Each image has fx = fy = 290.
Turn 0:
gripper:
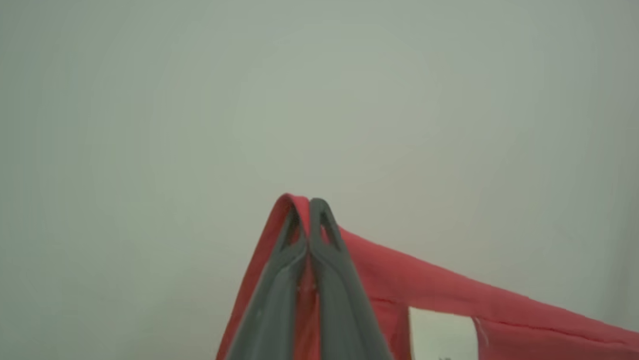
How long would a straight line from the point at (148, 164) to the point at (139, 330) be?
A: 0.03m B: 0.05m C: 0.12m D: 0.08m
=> C
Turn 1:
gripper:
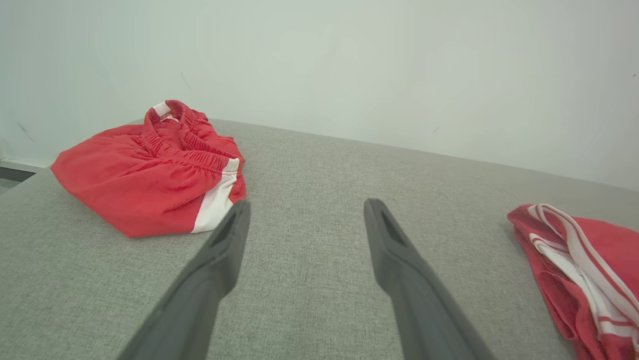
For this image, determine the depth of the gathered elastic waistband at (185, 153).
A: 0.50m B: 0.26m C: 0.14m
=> B
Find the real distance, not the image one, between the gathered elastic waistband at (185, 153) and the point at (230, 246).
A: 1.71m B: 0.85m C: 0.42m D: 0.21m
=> D
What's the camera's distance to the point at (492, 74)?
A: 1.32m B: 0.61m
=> B
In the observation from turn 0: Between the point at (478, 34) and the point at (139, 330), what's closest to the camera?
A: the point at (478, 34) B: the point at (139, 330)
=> B
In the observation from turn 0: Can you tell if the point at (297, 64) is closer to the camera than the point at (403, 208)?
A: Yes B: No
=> A
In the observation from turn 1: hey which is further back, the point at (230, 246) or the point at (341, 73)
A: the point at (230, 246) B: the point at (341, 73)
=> B
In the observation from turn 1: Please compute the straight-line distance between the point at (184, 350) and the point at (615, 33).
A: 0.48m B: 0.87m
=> B
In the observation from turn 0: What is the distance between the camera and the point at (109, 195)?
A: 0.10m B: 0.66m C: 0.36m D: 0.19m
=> D
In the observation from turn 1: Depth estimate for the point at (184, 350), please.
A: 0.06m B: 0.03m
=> A
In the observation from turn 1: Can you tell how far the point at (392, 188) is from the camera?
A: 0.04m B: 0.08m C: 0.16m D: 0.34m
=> D
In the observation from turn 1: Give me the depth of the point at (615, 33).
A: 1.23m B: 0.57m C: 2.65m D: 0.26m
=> B
